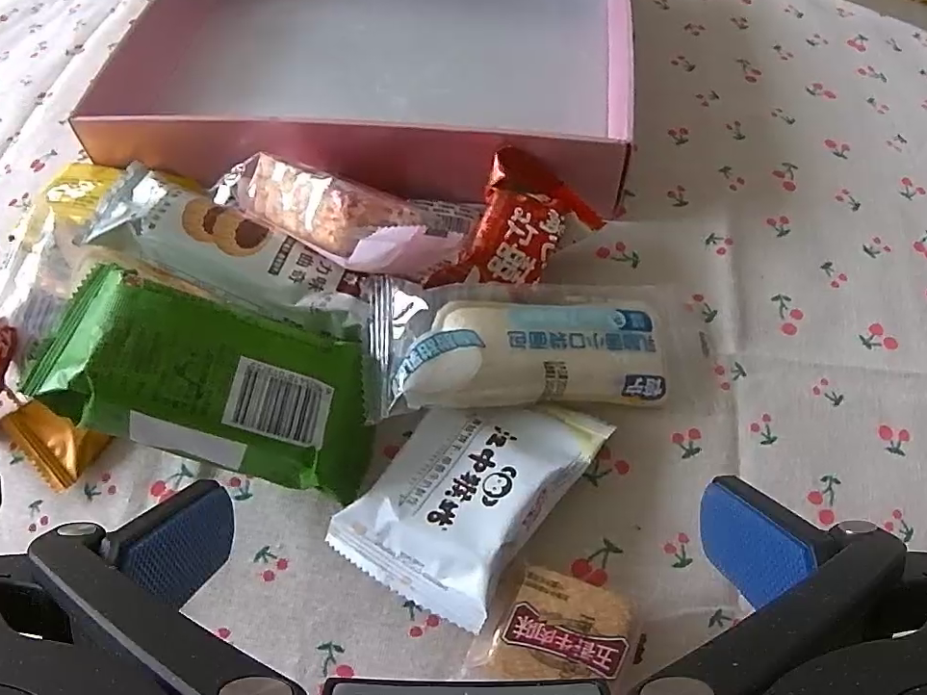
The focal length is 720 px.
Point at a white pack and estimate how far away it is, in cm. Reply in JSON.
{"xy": [467, 504], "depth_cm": 21.8}
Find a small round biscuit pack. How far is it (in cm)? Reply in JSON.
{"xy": [563, 630], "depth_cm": 19.4}
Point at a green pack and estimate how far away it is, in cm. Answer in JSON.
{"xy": [207, 379], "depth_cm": 20.7}
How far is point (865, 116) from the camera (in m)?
0.338
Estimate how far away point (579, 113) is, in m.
0.342
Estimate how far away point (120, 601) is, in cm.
6.9
